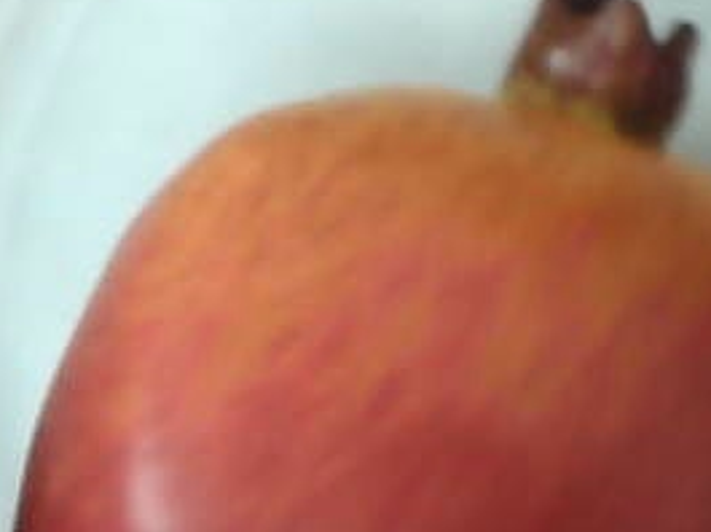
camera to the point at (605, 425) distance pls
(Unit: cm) approx. 8.0 cm
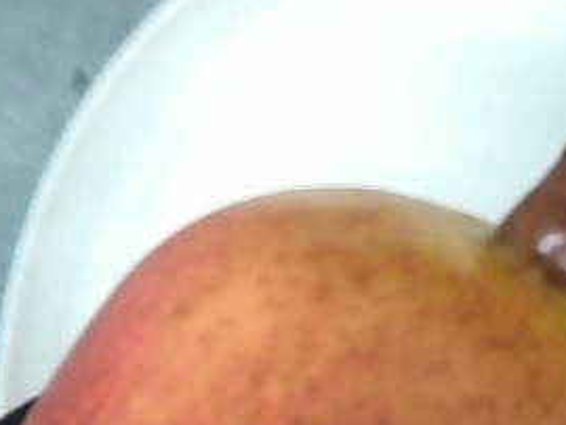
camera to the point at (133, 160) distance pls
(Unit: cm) approx. 21.1 cm
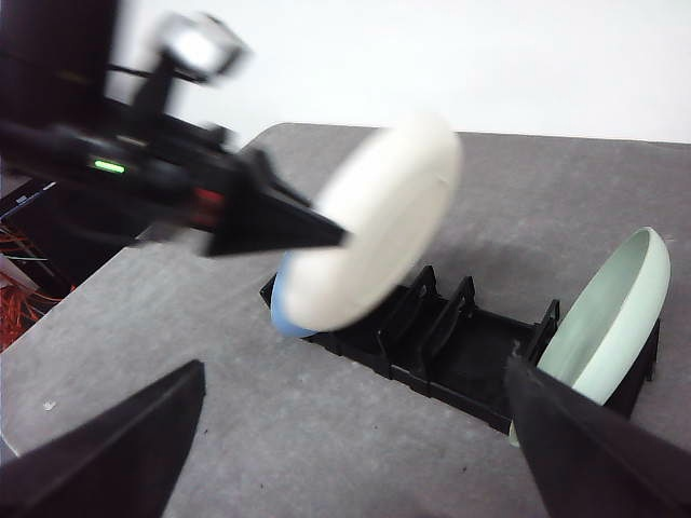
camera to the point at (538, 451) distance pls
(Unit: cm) approx. 10.6 cm
